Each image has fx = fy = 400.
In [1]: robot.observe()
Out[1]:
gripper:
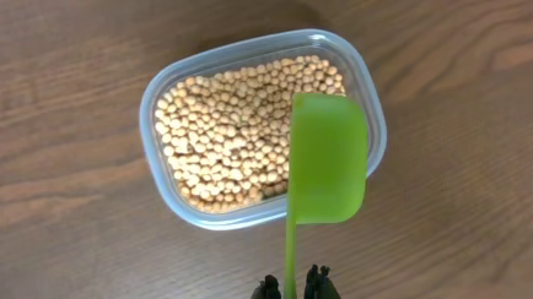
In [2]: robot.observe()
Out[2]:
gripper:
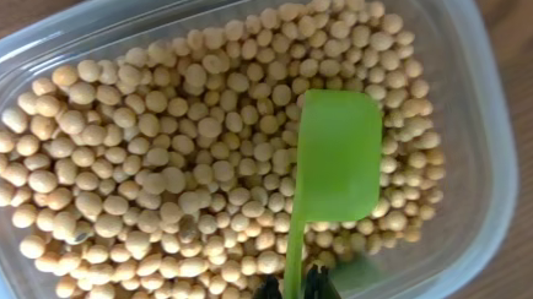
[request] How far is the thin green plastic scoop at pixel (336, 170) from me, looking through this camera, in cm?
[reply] 11.0 cm
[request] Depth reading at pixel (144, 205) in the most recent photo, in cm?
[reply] 12.3 cm
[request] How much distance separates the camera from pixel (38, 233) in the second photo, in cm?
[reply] 11.7 cm
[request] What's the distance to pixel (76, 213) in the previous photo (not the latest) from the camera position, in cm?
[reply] 31.5 cm
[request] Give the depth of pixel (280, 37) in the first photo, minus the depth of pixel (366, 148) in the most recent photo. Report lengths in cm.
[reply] 16.2 cm
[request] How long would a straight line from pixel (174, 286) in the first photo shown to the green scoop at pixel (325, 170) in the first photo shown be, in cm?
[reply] 24.4 cm
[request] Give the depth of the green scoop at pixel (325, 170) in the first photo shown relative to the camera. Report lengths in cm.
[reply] 10.9 cm
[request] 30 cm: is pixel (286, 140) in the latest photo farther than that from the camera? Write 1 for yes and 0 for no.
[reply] 0
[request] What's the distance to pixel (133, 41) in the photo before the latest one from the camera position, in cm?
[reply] 34.4 cm
